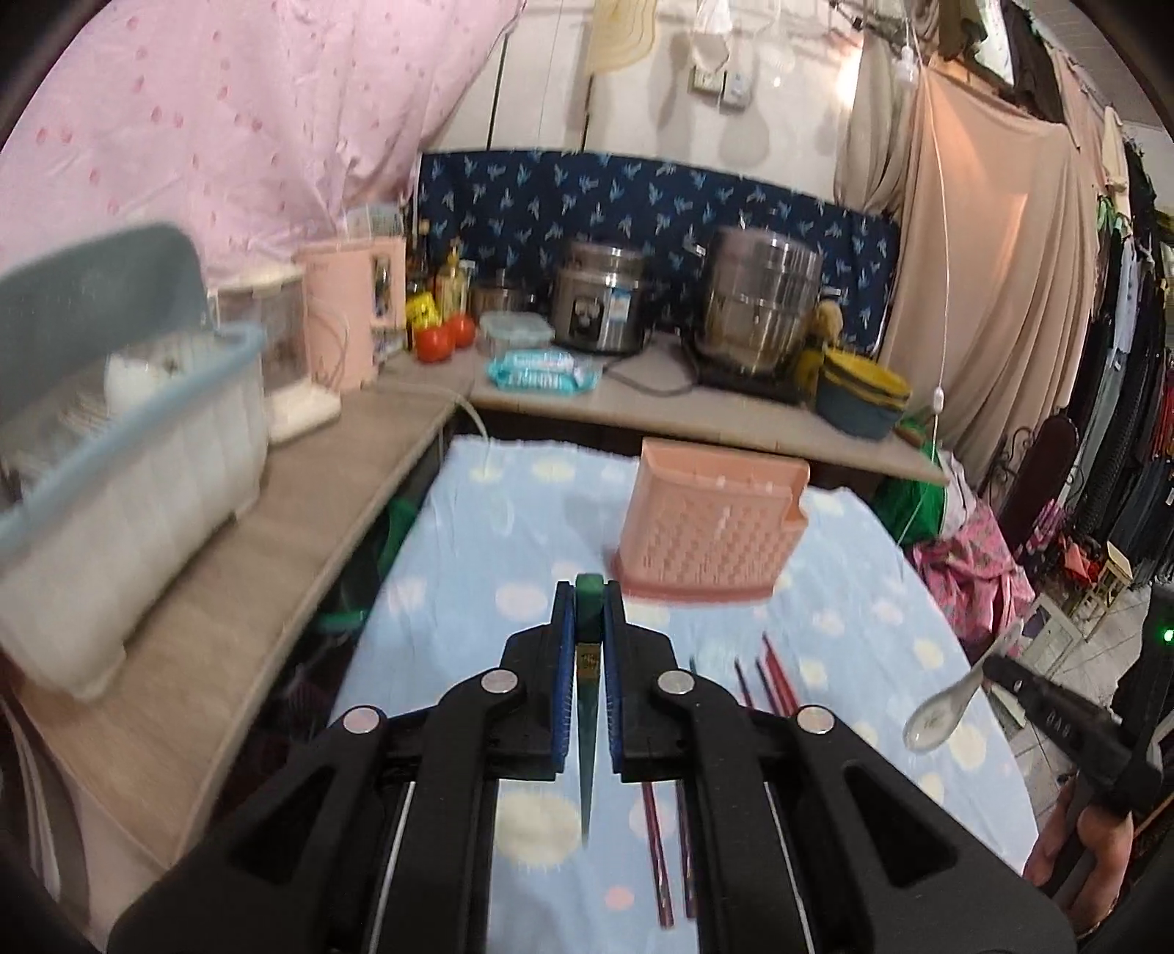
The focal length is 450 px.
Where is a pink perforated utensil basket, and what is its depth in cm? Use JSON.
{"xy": [715, 521], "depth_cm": 39.9}
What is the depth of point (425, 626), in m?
0.369
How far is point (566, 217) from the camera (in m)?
1.116
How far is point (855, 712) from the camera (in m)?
0.339
